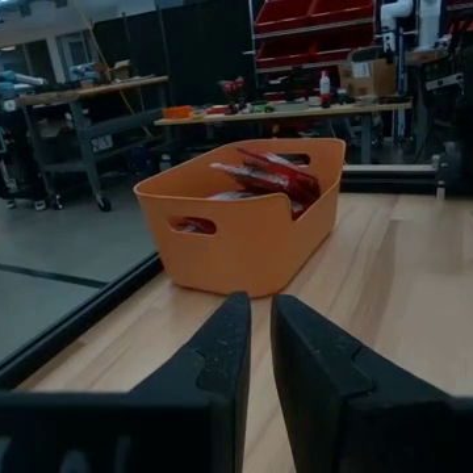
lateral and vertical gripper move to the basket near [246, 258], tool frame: 0.8 cm right and 11.2 cm down
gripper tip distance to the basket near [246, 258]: 33.1 cm
